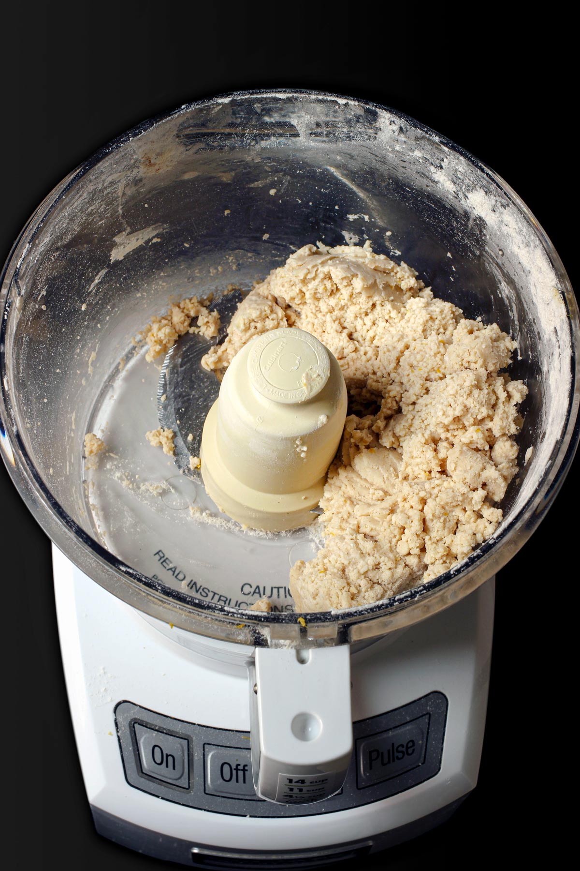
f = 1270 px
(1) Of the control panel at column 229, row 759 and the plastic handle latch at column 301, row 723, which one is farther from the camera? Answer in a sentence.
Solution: Comparing the plastic handle latch at column 301, row 723 with the control panel at column 229, row 759, the object at greater depth is the control panel.
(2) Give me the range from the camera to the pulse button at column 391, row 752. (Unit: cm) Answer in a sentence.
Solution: Relative to the camera, the pulse button at column 391, row 752 sits at a depth of 56 centimeters.
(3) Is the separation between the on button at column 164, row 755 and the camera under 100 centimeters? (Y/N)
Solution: Y
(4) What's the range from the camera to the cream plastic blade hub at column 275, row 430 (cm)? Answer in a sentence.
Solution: Relative to the camera, the cream plastic blade hub at column 275, row 430 sits at a depth of 53 centimeters.
